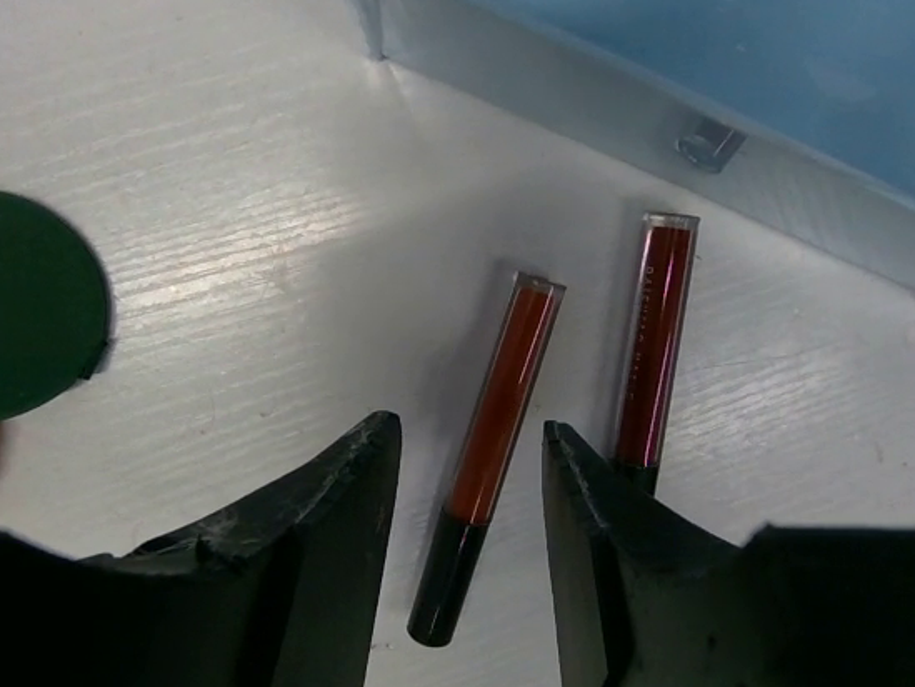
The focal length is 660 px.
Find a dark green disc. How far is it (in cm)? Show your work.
Position in the image: (35, 315)
Edges: (34, 407), (35, 204)
Span in pixels = sqrt((35 - 34)^2 + (407 - 204)^2) = 203 px
Actual span ≈ 4.7 cm
Depth = focal length * actual span / span in pixels = 660 * 4.7 / 203 = 15.3 cm
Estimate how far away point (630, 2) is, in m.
0.153
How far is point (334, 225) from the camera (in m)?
0.160
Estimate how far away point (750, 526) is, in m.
0.196
